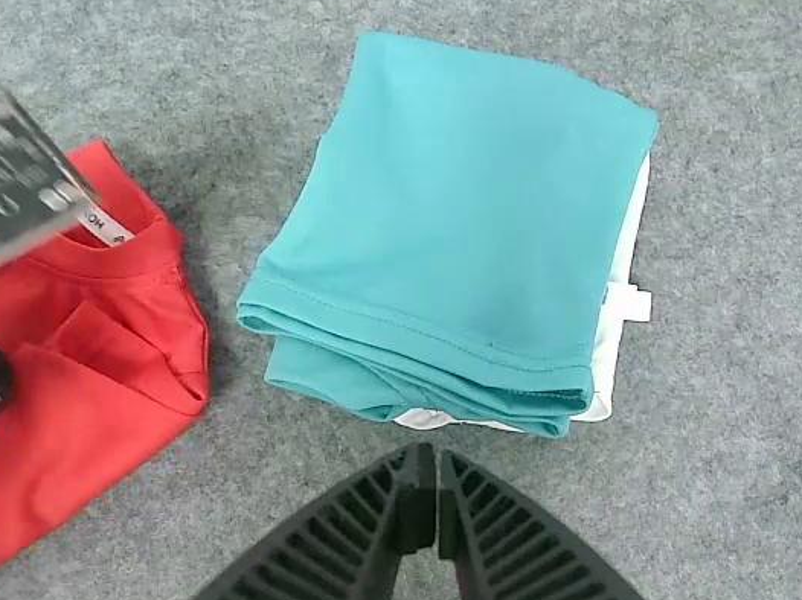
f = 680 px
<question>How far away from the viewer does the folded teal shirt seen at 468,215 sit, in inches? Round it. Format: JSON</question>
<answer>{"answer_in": 12}</answer>
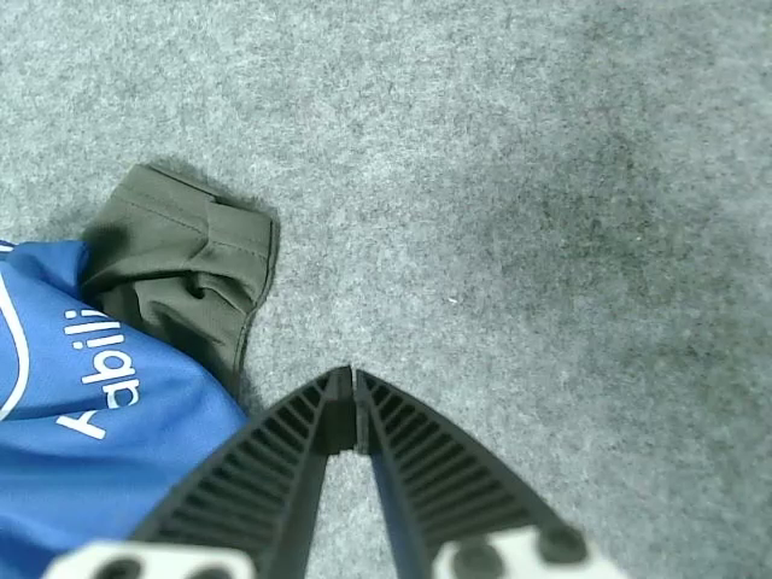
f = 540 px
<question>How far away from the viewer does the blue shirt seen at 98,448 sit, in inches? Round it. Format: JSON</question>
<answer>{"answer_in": 8}</answer>
